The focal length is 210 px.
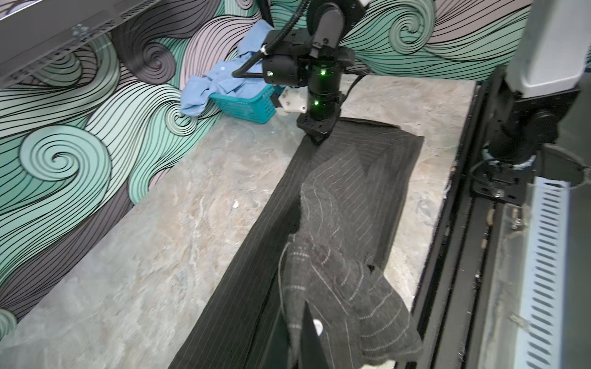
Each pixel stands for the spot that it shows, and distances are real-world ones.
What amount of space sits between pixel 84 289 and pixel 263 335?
46.8 cm

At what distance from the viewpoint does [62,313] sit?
0.463 m

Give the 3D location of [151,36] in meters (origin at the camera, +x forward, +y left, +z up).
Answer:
(0.552, 0.376, 0.381)

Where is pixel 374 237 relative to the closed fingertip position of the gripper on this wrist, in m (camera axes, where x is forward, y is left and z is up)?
(0.271, -0.147, -0.029)

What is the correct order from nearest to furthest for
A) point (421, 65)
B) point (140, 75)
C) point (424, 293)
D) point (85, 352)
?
1. point (424, 293)
2. point (85, 352)
3. point (140, 75)
4. point (421, 65)

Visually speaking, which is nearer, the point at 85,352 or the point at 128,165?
the point at 85,352

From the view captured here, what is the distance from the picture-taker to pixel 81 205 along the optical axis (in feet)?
1.743

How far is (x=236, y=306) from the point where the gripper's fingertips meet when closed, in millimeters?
321

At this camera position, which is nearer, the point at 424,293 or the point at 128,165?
the point at 424,293

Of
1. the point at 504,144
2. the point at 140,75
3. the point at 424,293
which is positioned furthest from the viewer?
the point at 140,75

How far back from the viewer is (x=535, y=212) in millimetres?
334

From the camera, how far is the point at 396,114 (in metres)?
0.536

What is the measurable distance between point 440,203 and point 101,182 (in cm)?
80.5

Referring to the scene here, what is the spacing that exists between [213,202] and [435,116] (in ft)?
1.908

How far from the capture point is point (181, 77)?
63.7 centimetres

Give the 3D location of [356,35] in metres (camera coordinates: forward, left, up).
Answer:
(0.686, -0.215, 0.478)

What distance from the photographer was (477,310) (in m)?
0.287

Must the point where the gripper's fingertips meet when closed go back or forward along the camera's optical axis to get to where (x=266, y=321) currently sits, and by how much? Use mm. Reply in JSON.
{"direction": "forward", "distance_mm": 243}

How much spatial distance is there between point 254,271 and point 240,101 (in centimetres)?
43.8

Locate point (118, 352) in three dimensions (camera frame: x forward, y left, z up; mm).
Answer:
(382, 321, -284)

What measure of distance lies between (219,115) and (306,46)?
551 millimetres

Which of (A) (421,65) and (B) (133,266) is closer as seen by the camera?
(B) (133,266)

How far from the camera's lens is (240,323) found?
13.78 inches

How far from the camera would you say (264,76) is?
343 mm

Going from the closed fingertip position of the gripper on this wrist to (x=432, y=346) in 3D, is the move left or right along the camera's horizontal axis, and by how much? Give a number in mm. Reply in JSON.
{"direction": "right", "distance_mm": 191}

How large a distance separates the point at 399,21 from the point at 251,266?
738mm

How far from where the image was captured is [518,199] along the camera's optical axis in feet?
1.127
